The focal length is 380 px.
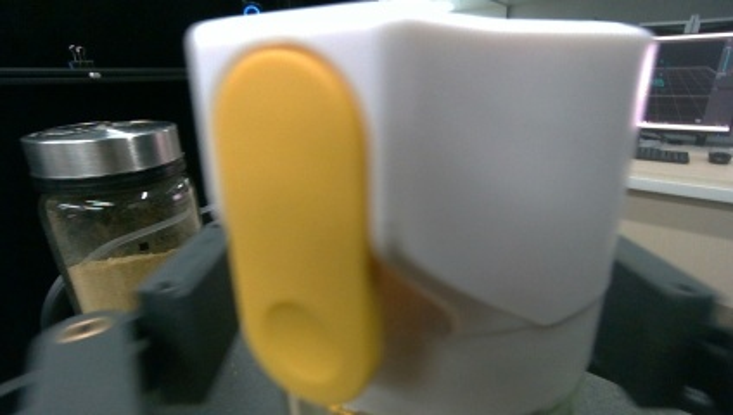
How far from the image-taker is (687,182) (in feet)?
3.307

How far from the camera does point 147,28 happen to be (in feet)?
3.716

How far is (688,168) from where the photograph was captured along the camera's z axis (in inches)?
44.93

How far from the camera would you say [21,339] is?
1.043 meters

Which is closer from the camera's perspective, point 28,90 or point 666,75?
point 28,90

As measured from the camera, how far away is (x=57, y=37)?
0.984 meters

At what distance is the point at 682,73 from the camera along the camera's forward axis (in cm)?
132.3

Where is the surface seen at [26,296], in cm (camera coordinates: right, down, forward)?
(-93.9, 24.7, 103.4)

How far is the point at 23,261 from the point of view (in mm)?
1012

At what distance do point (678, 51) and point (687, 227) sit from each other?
0.736 m

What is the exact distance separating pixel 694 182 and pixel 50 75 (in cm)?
173.2

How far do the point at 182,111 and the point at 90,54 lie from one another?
0.284 meters

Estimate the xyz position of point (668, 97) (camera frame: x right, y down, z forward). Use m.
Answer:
(1.100, -0.399, 1.358)

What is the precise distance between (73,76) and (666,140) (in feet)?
6.401

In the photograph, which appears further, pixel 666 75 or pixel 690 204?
pixel 666 75

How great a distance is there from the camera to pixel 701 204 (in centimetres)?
95.0
